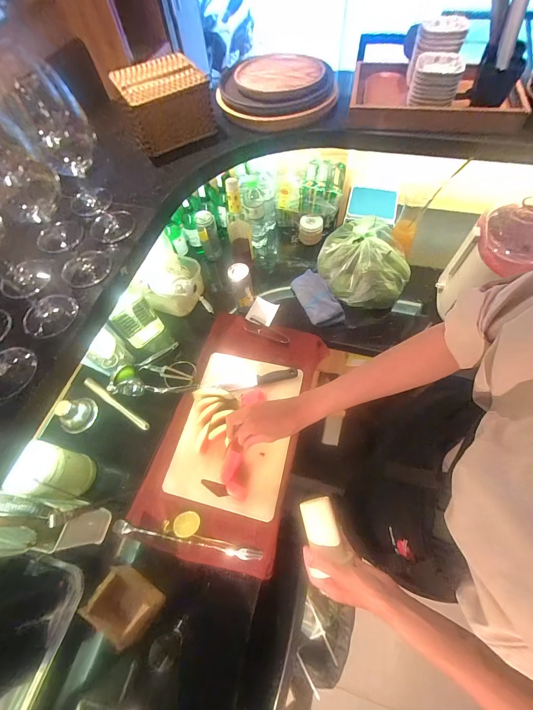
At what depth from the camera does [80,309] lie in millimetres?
468

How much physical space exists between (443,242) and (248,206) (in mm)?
679

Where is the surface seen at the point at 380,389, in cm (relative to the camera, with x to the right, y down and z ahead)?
(17.0, 5.2, 43.3)

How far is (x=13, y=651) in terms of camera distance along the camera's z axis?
1.467ft

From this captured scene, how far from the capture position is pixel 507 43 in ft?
1.73

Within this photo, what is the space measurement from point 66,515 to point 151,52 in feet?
8.48

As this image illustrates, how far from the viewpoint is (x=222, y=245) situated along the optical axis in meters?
0.88

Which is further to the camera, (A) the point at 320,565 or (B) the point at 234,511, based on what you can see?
(B) the point at 234,511

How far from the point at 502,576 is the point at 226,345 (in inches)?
25.29

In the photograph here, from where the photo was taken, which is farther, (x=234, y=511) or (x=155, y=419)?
(x=155, y=419)

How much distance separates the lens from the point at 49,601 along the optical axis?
508mm

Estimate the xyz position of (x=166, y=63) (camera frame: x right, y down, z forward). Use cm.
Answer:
(-21.8, -63.3, 62.7)

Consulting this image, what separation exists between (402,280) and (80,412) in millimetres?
860

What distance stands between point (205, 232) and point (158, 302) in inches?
9.06

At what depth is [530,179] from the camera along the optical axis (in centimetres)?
76.3

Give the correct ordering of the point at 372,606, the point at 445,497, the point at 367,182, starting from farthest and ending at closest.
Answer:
the point at 367,182
the point at 372,606
the point at 445,497

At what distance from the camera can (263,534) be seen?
57.4 centimetres

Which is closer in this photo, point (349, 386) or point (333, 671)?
point (349, 386)

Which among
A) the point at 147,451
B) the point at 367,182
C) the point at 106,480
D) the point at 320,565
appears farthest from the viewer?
the point at 367,182

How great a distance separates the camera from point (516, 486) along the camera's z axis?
0.902ft

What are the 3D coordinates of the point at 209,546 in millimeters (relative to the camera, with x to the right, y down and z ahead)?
(-112, 377, 568)

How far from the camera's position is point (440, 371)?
0.41 meters

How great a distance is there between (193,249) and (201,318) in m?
0.25
